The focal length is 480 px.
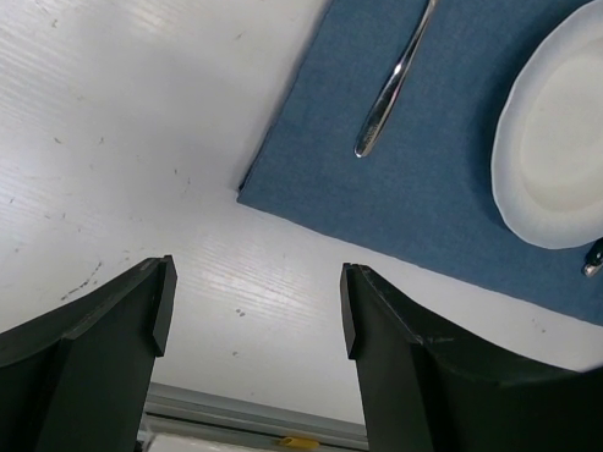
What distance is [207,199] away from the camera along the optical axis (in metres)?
0.341

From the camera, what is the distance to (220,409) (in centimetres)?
42.9

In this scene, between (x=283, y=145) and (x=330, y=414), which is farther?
(x=330, y=414)

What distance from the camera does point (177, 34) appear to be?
28.9 centimetres

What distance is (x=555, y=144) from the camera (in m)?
0.420

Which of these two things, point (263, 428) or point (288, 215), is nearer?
point (288, 215)

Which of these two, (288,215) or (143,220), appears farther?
(288,215)

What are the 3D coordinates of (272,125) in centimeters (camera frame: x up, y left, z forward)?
(7.0, 2.1, 33.4)

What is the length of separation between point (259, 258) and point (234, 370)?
0.361 ft

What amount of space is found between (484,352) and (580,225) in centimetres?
41.5

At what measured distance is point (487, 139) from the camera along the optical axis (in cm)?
40.1

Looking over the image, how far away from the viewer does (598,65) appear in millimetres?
398

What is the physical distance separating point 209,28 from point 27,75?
0.112 m

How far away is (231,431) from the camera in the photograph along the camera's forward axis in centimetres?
44.6

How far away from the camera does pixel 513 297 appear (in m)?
0.497

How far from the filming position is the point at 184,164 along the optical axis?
324mm

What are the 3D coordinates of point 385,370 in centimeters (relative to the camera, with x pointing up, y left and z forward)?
(-3.0, -1.7, 9.9)

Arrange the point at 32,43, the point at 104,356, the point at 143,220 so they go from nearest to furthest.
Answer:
the point at 104,356 < the point at 32,43 < the point at 143,220

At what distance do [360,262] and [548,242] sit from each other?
0.540 ft

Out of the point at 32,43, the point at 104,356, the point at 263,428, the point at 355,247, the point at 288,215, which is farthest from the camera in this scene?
the point at 263,428

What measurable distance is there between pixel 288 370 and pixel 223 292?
0.359ft

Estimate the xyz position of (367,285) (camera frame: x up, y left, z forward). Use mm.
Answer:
(-15, -16, 121)

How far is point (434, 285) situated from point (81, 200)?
1.033 ft
